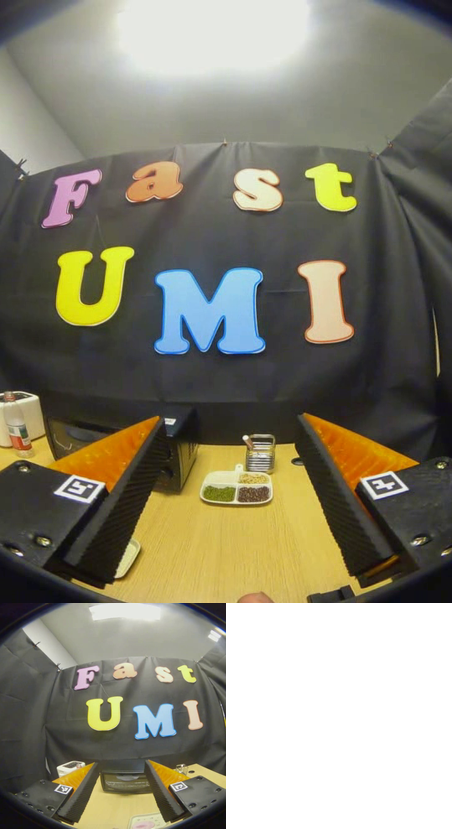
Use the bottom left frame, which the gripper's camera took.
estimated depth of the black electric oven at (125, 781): 44.3 cm
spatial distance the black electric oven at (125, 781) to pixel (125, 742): 41.5 cm
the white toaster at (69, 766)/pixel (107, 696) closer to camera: the white toaster at (69, 766)
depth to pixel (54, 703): 101.4 cm
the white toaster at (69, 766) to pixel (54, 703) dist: 80.1 cm
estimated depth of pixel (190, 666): 89.8 cm
